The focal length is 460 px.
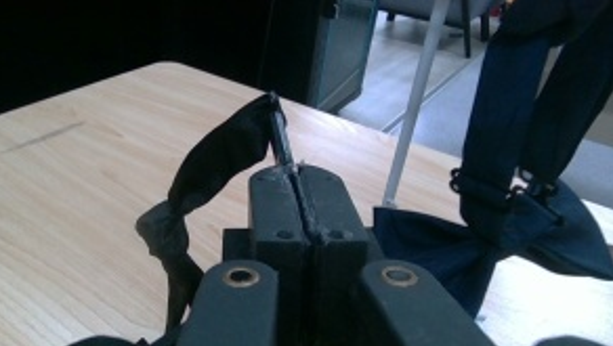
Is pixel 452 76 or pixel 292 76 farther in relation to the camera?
pixel 452 76

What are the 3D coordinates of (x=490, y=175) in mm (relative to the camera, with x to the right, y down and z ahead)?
(60, 1, 157)

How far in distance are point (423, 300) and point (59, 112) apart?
19.07 inches

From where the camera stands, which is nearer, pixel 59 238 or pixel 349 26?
pixel 59 238

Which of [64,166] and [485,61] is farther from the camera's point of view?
[64,166]

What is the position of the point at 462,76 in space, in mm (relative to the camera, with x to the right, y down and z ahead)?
(902, -563, 2792)

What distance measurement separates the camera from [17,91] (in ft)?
3.597

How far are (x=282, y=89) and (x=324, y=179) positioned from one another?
4.775 feet

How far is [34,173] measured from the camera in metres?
0.361

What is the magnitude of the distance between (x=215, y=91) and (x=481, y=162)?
43.9 centimetres

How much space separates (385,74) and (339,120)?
7.373 ft

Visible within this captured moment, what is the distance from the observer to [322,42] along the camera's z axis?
1557 mm

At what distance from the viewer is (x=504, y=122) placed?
0.148 m

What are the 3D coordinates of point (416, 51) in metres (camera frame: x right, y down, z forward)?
(0.722, -0.811, 3.158)

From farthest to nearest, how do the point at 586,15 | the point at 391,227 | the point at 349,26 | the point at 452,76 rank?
the point at 452,76 → the point at 349,26 → the point at 391,227 → the point at 586,15

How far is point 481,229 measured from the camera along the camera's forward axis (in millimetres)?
171

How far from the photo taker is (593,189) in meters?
1.850

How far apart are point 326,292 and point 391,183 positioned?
0.155 meters

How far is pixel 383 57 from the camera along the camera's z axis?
296.3 cm

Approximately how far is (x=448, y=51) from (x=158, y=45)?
2325 millimetres

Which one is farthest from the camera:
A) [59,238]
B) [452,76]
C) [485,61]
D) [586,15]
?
[452,76]

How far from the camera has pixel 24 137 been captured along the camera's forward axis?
1.336ft

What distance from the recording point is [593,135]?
1.383 meters
